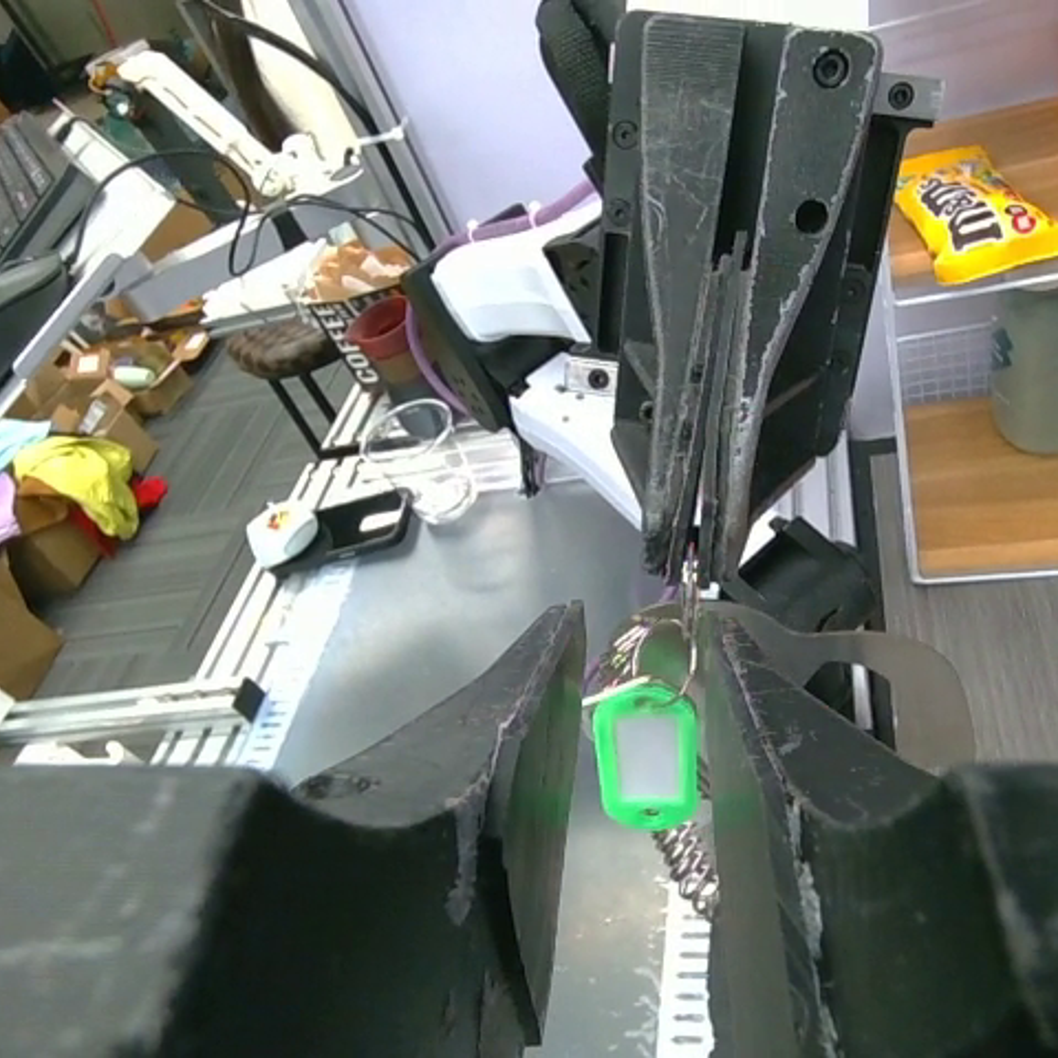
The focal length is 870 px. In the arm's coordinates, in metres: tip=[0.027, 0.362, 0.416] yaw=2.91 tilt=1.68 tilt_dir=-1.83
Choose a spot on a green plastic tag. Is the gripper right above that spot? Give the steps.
Green plastic tag: pixel (644, 721)
Where the gripper would land: (661, 680)
Gap right in the picture ≈ -0.005 m
Gap up in the picture ≈ -0.004 m
Picture right, in the arm's axes = (cos(yaw), sin(yaw)) = (cos(2.91), sin(2.91)) = (-0.973, 0.230)
Picture up, in the arm's axes = (-sin(yaw), cos(yaw)) = (-0.230, -0.973)
Move = gap right · picture right + gap up · picture up = -0.005 · (-0.973, 0.230) + (-0.004) · (-0.230, -0.973) = (0.006, 0.003) m
Goal = tip + move = (0.027, 0.362) + (0.006, 0.003) = (0.033, 0.365) m
Distance to move = √(0.006² + 0.003²) = 0.007 m
Lined up (within 0.02 m)? 0.007 < 0.02, so yes
